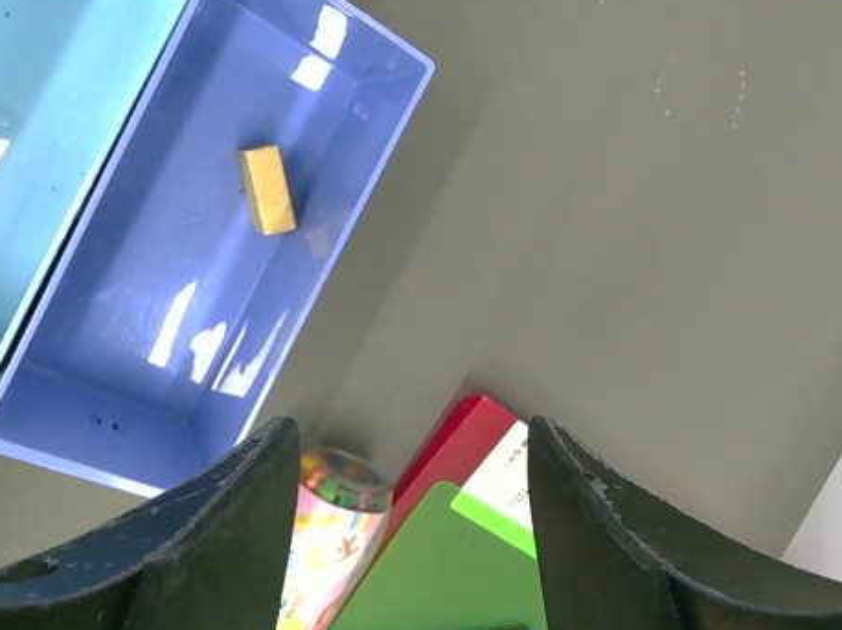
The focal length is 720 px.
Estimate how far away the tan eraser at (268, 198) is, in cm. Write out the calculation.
Physical size ≈ 3.1 cm
Endpoints: (258, 149), (276, 232)
Size in pixels = sqrt((276 - 258)^2 + (232 - 149)^2) = 85 px
Distance from the camera = focal length * physical size / size in pixels = 720 * 3.1 / 85 = 26.3 cm
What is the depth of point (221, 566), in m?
0.090
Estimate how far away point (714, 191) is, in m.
0.373
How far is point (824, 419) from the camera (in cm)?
44.1
